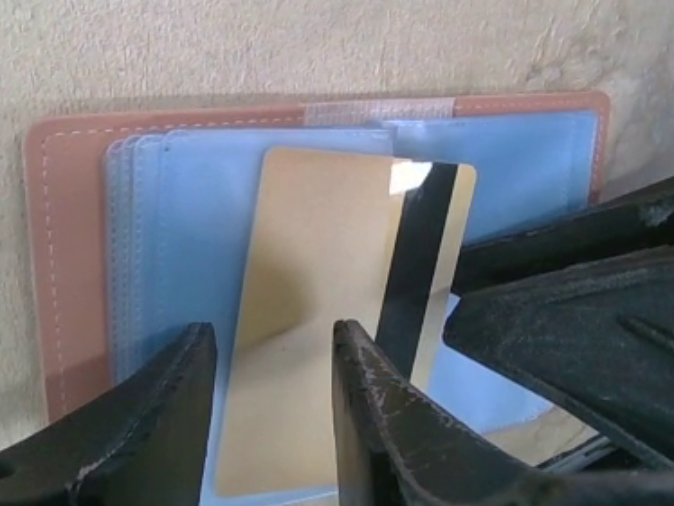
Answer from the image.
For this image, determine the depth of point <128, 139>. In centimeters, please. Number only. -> 13.9
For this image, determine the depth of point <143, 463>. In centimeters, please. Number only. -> 8.0
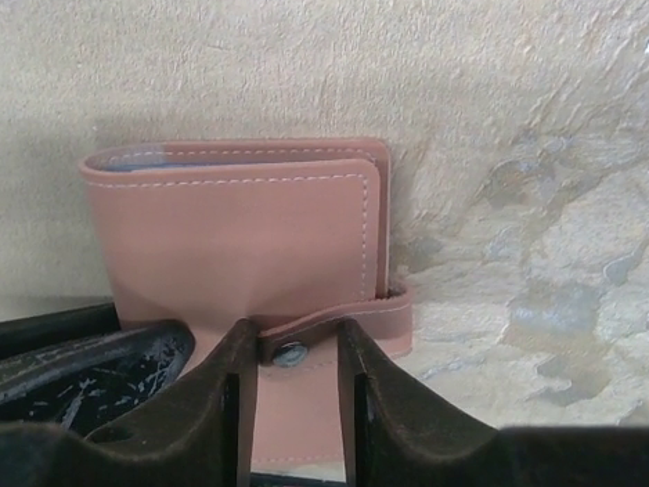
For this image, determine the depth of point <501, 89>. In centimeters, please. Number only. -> 12.8
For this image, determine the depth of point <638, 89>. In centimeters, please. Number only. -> 12.5
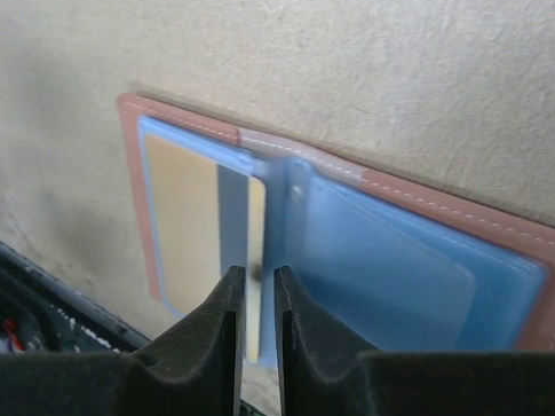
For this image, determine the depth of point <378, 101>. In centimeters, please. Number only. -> 11.5
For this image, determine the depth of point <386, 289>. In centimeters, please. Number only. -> 12.9
